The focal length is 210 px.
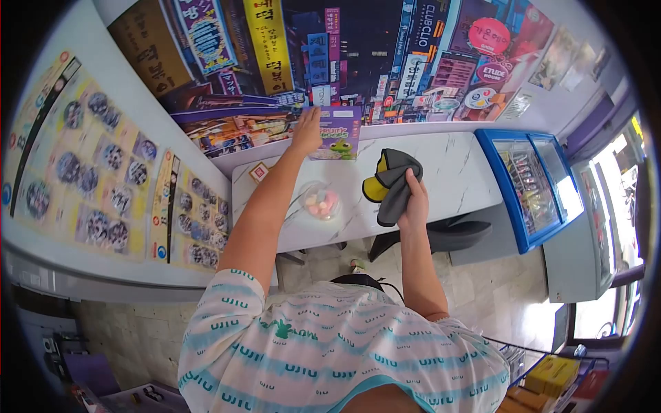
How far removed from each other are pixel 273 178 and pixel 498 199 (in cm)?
98.6

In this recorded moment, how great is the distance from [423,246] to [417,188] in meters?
0.113

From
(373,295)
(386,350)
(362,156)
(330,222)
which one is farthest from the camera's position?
(362,156)

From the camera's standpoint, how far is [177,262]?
1.475 feet

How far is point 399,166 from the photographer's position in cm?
41.6

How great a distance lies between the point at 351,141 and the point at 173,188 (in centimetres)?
59.7

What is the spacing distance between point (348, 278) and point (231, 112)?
633 millimetres

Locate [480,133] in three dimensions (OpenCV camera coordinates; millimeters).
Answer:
(822, -421, 874)

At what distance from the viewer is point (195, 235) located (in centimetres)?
54.9

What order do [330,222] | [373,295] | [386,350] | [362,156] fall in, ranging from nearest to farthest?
1. [386,350]
2. [373,295]
3. [330,222]
4. [362,156]

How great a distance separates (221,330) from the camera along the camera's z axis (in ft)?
0.544

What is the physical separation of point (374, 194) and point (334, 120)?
0.965ft

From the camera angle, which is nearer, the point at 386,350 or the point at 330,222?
the point at 386,350

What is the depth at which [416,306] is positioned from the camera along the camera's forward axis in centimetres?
37.8

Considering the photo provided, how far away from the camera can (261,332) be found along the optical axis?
0.600ft

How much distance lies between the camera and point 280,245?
781 millimetres

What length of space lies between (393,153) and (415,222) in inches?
5.82

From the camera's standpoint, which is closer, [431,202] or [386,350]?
[386,350]

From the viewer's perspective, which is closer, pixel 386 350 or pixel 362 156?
pixel 386 350

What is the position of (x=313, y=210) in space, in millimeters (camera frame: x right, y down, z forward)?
(-51, 0, 710)

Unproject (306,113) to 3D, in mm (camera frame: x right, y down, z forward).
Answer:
(-60, -267, 538)

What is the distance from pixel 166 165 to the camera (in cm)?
45.2

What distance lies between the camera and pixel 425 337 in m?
0.204
